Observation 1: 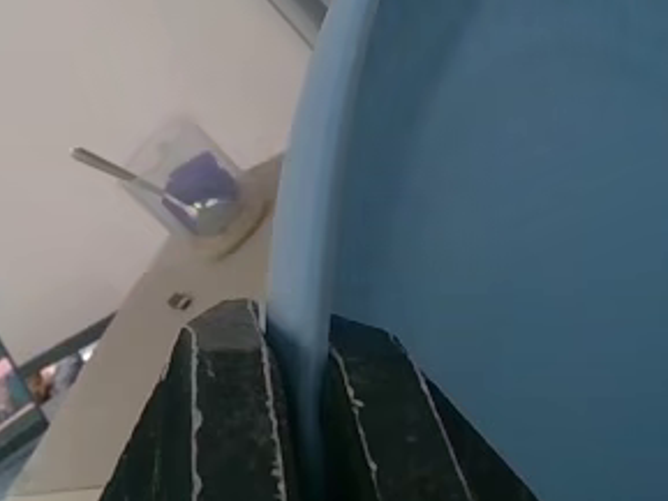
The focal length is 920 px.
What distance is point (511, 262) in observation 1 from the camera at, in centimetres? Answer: It's about 14.0 centimetres away.
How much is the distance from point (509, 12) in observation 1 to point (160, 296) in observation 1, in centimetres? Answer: About 74.4 centimetres, straight-line.
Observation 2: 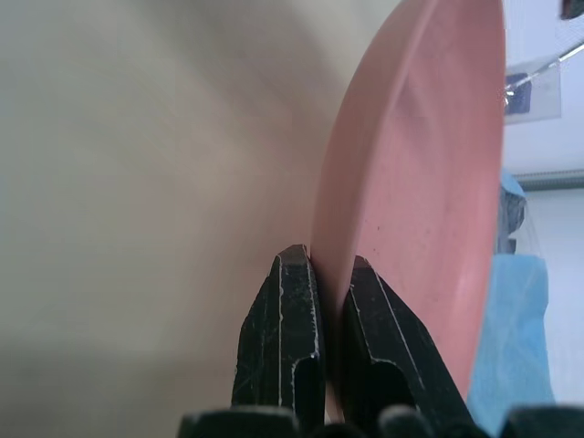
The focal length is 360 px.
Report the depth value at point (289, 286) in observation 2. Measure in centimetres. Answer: I'd say 7.1 centimetres.
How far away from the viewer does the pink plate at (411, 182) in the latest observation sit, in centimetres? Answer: 16.0 centimetres or so.
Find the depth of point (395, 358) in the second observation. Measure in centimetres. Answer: About 6.0 centimetres from the camera.
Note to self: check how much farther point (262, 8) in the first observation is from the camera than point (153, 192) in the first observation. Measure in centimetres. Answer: By about 18.9 centimetres.
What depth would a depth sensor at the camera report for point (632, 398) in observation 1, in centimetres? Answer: Approximately 15.2 centimetres.
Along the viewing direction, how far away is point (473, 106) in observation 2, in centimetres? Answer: It's roughly 17.4 centimetres from the lens.
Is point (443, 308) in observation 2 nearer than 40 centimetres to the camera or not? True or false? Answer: True
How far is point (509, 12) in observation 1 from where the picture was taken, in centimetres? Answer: Maybe 14.3 centimetres.
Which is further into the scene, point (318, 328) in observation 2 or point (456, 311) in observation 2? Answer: Probably point (456, 311) in observation 2.
